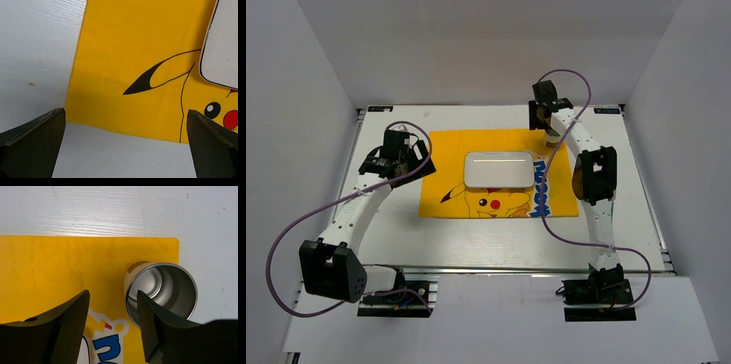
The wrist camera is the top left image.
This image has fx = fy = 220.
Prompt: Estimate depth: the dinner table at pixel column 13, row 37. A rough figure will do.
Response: 27 cm

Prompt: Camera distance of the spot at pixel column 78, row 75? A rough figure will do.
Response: 29 cm

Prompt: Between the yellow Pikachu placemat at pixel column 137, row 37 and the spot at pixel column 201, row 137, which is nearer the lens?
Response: the spot at pixel column 201, row 137

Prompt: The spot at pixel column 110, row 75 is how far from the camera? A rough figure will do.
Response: 30 cm

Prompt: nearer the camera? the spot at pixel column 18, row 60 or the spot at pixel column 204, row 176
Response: the spot at pixel column 204, row 176

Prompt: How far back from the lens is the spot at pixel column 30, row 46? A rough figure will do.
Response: 27 cm

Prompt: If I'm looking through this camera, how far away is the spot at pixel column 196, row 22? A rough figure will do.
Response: 30 cm

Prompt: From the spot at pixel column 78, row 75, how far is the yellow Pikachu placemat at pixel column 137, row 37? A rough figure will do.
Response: 9 cm

